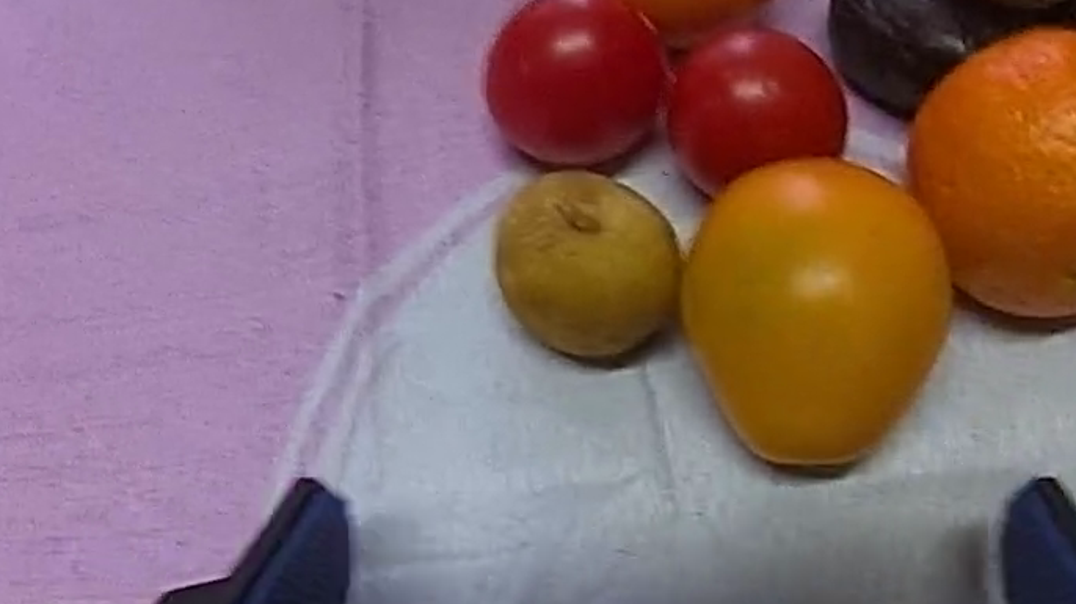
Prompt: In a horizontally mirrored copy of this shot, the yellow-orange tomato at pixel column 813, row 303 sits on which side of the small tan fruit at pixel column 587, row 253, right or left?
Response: left

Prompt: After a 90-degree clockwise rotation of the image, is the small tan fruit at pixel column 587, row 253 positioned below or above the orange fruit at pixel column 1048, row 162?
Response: above

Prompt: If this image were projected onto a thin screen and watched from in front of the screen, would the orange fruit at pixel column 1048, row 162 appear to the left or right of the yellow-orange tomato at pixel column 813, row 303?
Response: right

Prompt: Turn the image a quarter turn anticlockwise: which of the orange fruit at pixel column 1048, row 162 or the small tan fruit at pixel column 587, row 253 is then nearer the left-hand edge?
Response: the orange fruit

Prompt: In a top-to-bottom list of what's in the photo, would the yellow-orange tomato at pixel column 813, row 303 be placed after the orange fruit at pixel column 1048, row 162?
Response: yes

